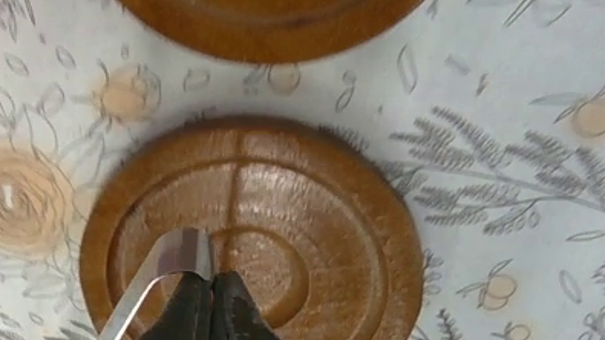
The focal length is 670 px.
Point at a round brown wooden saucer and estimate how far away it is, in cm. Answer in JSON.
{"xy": [258, 181], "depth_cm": 19.9}
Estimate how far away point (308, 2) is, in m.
0.173
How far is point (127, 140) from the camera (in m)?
0.206
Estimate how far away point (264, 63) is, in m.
0.180
